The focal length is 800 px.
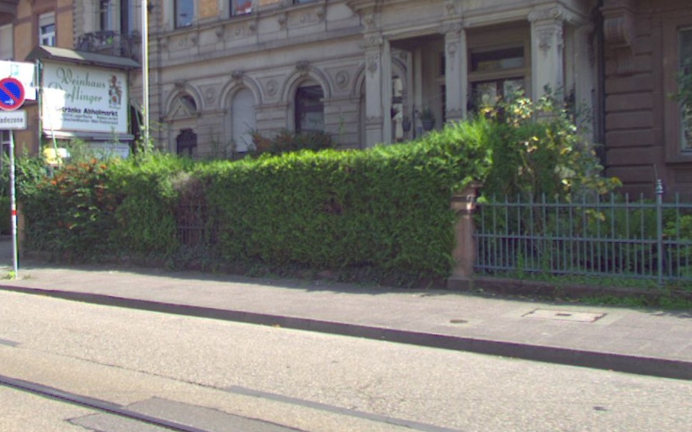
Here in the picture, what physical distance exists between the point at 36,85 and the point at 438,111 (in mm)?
8880

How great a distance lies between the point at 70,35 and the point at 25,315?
1711cm

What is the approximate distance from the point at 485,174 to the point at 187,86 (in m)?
13.2

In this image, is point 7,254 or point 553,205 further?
point 7,254

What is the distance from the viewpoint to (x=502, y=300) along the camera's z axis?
35.1ft

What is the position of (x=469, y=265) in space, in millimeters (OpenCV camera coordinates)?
(1606, 646, 11134)

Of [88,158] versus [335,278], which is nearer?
[335,278]

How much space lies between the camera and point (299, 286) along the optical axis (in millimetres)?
12248

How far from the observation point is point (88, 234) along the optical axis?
50.4 ft

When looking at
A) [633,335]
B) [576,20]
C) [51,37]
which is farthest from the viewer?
[51,37]

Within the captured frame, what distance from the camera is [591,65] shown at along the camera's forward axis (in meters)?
16.1

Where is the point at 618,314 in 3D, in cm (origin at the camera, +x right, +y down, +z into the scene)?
(298, 106, 954)

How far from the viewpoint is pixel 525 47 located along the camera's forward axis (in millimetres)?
16898

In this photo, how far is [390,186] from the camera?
11618 mm

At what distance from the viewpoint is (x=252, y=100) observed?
70.3 feet

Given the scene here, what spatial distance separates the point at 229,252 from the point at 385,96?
497 cm

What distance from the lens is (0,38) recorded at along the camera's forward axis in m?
28.0

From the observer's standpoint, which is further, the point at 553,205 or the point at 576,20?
the point at 576,20

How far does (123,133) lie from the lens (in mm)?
19081

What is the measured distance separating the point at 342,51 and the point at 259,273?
26.2 ft

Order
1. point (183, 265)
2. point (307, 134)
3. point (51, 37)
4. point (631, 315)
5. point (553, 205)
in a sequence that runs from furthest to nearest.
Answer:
point (51, 37)
point (307, 134)
point (183, 265)
point (553, 205)
point (631, 315)

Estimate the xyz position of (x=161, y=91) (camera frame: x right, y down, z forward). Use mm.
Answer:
(-5418, -3552, 23004)

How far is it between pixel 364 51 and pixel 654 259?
24.4ft
